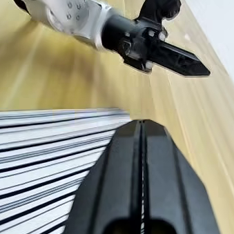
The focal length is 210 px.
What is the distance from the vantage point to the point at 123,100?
0.342 meters

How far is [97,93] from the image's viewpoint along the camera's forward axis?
310 millimetres

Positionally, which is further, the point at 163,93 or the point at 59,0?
the point at 163,93

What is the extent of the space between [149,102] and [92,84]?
12.1 centimetres

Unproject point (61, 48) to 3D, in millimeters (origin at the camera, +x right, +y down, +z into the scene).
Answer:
(-83, -104, 315)

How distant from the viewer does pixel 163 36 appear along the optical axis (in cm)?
26.0

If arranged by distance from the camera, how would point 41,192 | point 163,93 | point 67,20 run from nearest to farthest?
point 41,192 → point 67,20 → point 163,93

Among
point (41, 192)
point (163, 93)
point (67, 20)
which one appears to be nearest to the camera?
point (41, 192)

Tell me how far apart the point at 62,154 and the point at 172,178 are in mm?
177

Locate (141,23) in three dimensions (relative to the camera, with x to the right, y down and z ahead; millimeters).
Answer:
(31, -118, 260)

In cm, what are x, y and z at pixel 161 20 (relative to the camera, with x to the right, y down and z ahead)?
(5.8, -12.7, 26.9)

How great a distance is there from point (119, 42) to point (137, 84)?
0.456 ft

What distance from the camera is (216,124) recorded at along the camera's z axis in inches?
19.98

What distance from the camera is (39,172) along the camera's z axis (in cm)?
19.8

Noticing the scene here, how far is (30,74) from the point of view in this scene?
0.837 feet

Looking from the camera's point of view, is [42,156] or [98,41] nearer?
[42,156]

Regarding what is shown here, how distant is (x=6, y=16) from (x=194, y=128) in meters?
0.377

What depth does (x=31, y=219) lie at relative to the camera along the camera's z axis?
6.95 inches

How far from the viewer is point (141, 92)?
1.271 feet

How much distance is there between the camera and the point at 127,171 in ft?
0.217

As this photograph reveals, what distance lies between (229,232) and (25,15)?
441 mm

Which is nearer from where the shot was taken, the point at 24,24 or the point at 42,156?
the point at 42,156

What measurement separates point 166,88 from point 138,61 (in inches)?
7.83
